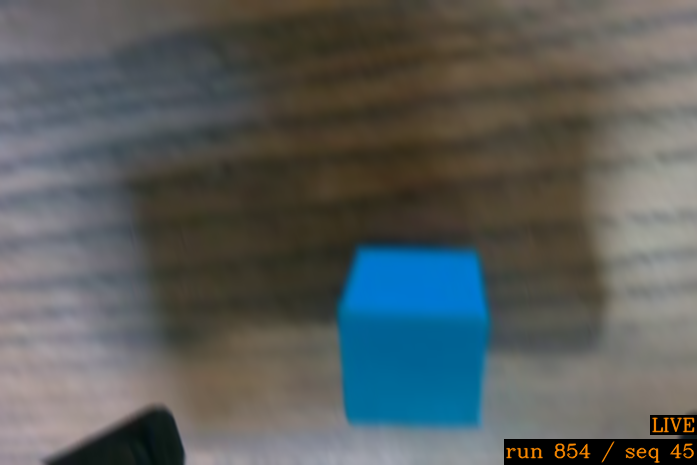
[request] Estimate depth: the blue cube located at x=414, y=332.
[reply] Around 0.088 m.
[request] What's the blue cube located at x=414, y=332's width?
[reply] Around 0.026 m.
